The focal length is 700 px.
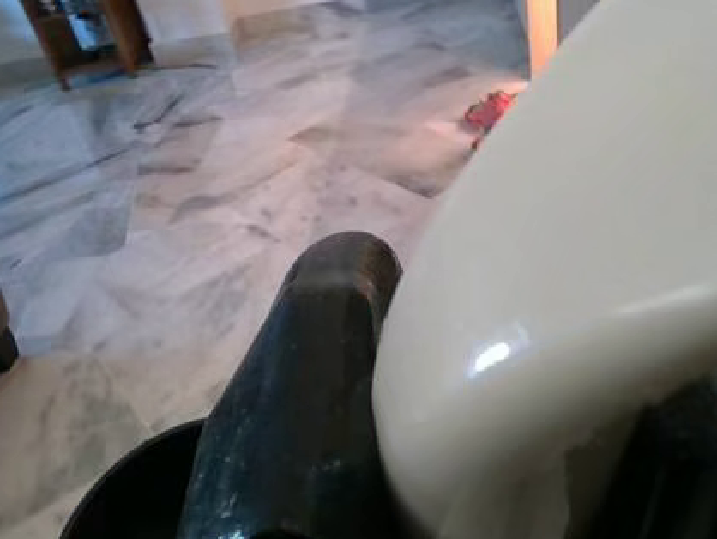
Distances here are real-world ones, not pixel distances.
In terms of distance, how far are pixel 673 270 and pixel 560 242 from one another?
12mm

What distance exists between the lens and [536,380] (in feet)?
0.212

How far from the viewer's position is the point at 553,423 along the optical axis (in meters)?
0.066

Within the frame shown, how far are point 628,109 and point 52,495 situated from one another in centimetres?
120.5

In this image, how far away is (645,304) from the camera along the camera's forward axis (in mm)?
57

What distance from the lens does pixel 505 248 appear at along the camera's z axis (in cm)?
7.2

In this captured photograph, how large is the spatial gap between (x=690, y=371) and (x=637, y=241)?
12 millimetres

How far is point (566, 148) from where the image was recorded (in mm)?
68

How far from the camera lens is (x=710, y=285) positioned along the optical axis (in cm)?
5.3

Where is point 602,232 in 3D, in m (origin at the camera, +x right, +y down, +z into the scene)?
(0.022, -0.003, 0.062)

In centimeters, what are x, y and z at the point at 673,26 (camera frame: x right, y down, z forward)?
(2.9, -2.2, 6.3)

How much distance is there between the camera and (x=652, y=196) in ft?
0.195

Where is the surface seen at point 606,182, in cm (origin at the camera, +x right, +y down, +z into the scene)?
(2.3, -0.8, 6.3)

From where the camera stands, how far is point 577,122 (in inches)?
2.70

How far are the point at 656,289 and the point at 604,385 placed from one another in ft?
0.033

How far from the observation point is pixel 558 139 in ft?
0.230
